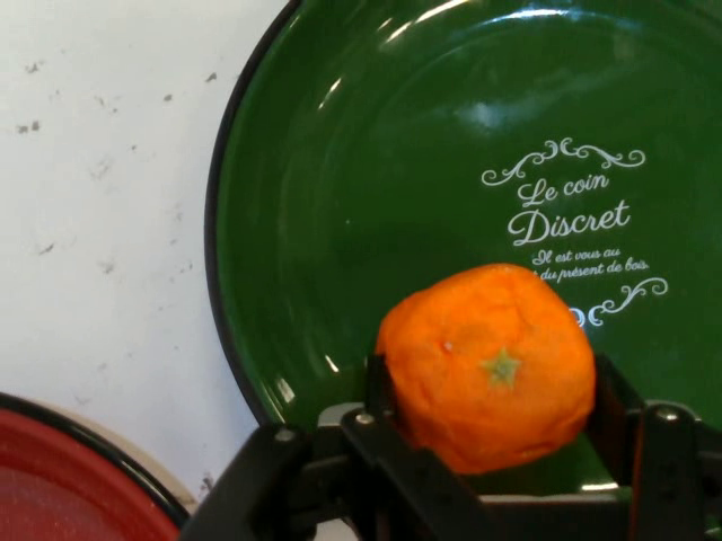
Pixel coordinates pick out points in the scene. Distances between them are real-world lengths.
measured distance pixel (282,357) to pixel (297,267) = 0.033 m
camera-to-pixel (297,267) distance = 0.230 m
3D distance between pixel (353,366) and pixel (579,189) = 0.097 m
depth to pixel (107,383) = 0.238 m
pixel (686,38) camera range = 0.236 m
depth at pixel (579,189) = 0.233 m
estimated depth of pixel (282,357) = 0.214 m
